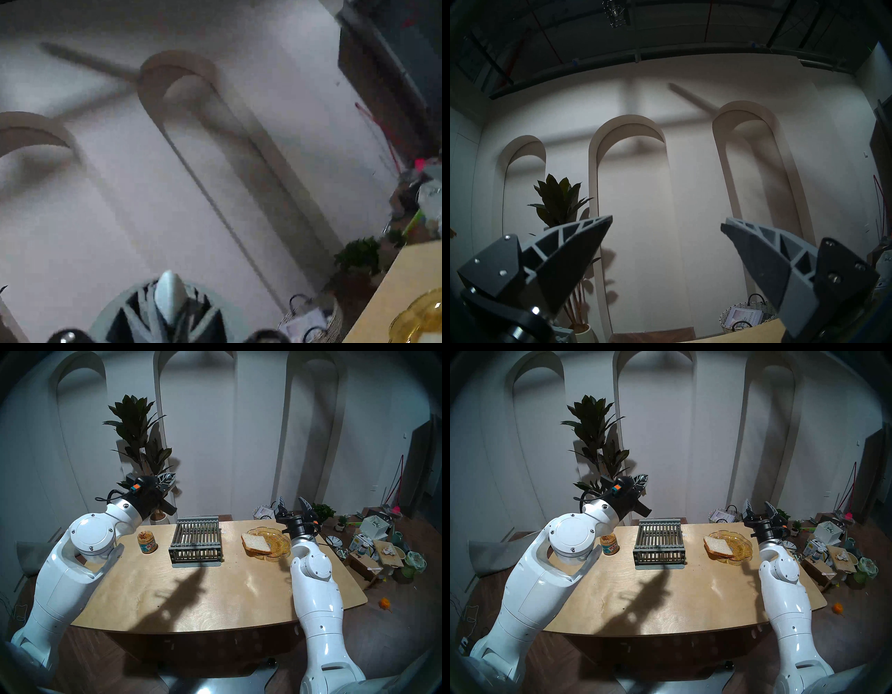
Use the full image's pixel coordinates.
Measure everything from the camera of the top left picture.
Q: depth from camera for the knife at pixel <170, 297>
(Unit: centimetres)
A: 9.6 centimetres
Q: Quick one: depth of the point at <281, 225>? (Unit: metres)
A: 2.292 metres
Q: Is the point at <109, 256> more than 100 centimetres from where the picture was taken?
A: yes
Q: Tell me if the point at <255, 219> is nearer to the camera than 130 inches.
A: yes
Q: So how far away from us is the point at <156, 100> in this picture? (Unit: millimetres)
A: 2160 millimetres
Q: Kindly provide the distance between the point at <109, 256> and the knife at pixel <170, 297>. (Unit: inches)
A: 66.2 inches
